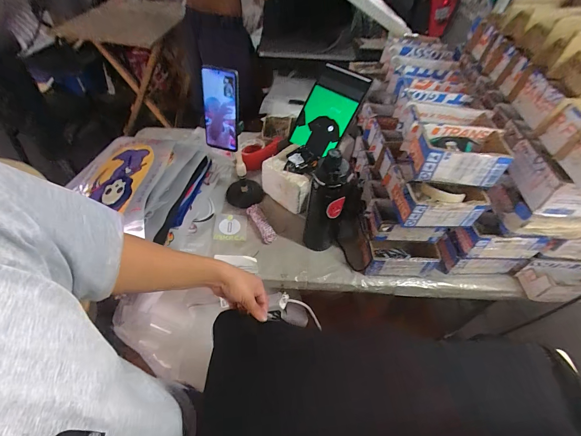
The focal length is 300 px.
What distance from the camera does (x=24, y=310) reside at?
198 mm

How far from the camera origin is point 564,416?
0.441 m

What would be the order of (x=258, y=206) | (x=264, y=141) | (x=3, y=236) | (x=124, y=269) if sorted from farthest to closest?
(x=264, y=141), (x=258, y=206), (x=124, y=269), (x=3, y=236)

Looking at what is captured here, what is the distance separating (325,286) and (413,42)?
0.808 meters

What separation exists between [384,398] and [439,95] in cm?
64.4

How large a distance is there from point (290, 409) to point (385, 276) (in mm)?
362

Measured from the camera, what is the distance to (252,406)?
1.796ft

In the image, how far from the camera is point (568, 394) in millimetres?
454

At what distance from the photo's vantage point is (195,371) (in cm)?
77.4

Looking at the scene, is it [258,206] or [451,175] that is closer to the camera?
[451,175]

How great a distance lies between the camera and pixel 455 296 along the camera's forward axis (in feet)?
2.378

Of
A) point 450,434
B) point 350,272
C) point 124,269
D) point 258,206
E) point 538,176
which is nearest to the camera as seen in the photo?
point 124,269

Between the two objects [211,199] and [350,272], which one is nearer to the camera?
[350,272]

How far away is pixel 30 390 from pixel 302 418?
18.48 inches

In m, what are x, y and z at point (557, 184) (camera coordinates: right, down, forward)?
(0.452, -0.057, 0.501)

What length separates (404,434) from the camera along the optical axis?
0.493 metres

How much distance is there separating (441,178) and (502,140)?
6.51 inches

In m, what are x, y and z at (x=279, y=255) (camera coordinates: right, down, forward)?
(-0.028, 0.096, 0.767)

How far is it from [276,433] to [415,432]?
0.776 feet

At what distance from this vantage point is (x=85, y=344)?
9.73 inches

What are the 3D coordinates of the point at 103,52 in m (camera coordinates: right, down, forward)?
(-1.174, -1.038, 1.862)

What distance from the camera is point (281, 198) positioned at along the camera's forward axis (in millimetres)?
854

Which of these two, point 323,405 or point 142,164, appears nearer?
point 323,405
